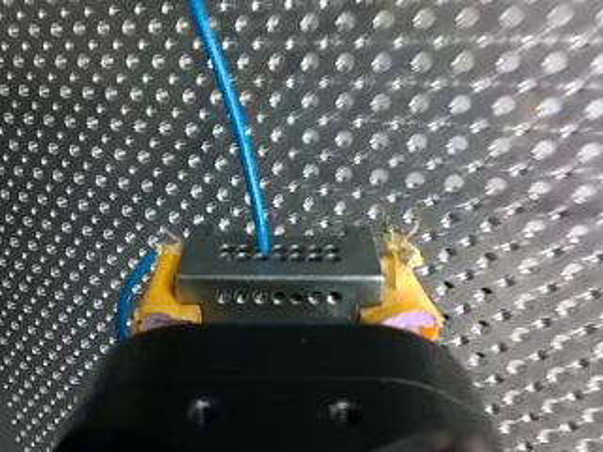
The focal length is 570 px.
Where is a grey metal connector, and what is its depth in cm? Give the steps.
Position in the image: (276, 283)
Opposite edges: (178, 274), (381, 274)
Size in the image = 381 − 178 = 203 px
True size ≈ 4.3 cm
Depth = focal length × true size / size in the image = 570 × 4.3 / 203 = 12.1 cm
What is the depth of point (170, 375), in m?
0.08
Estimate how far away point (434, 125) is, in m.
0.31
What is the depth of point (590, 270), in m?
0.30
